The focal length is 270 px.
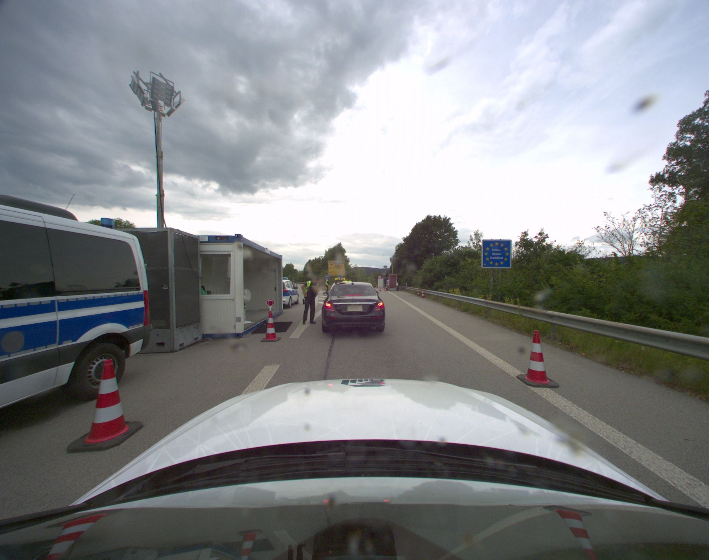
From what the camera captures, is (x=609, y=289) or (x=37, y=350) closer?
(x=37, y=350)

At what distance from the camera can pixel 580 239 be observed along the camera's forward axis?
14468 mm

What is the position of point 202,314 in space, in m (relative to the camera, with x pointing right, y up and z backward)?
(-4.22, -0.95, -7.10)

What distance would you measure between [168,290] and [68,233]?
9.52ft

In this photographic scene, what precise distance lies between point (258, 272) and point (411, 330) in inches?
332

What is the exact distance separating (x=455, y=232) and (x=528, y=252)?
31.7m

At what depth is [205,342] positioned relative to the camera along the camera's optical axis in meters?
6.77

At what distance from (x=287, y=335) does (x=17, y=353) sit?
5045mm

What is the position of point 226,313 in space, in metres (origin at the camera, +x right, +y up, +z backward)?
(-3.63, -0.93, -7.24)

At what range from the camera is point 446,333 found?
7611 millimetres

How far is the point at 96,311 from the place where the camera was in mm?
3475

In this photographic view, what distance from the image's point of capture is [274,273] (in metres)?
13.2

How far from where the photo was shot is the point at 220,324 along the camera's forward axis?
724 centimetres

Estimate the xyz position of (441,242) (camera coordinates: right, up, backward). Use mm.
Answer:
(12758, 5473, -41375)

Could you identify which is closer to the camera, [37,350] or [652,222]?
[37,350]

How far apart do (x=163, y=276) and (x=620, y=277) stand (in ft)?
39.4

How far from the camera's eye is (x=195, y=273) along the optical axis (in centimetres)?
680

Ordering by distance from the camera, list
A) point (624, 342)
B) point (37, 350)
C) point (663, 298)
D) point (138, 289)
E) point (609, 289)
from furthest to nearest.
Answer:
point (609, 289) > point (663, 298) > point (624, 342) > point (138, 289) > point (37, 350)

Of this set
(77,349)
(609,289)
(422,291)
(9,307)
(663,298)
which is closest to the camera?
(9,307)

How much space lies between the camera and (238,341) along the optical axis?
270 inches

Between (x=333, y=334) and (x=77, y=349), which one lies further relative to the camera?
(x=333, y=334)

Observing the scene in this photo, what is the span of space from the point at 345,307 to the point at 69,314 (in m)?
4.68

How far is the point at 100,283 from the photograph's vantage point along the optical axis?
3.52 meters
